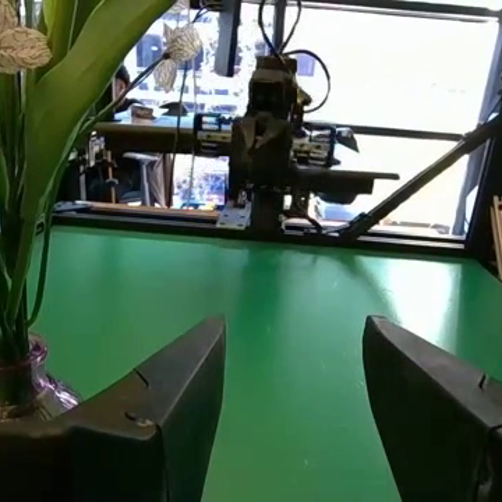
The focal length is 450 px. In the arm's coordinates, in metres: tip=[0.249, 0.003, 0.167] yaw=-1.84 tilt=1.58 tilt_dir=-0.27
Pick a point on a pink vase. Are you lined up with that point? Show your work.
Pink vase: pixel (16, 388)
Where the gripper would land if lowered straight down: below the image
Gap right in the image ≈ -0.102 m
Gap up in the image ≈ 0.054 m
Image right, in the arm's axes = (cos(yaw), sin(yaw)) = (cos(-1.84), sin(-1.84)) = (-0.266, -0.964)
Image up, in the arm's axes = (-sin(yaw), cos(yaw)) = (0.964, -0.266)
Move = gap right × image right + gap up × image up = -0.102 × (-0.266, -0.964) + 0.054 × (0.964, -0.266) = (0.079, 0.084) m
Target = tip + move = (0.249, 0.003) + (0.079, 0.084) = (0.328, 0.087) m
Distance to move = √(0.079² + 0.084²) = 0.115 m
Lined up (within 0.02 m)? 0.115 ≥ 0.02, so no
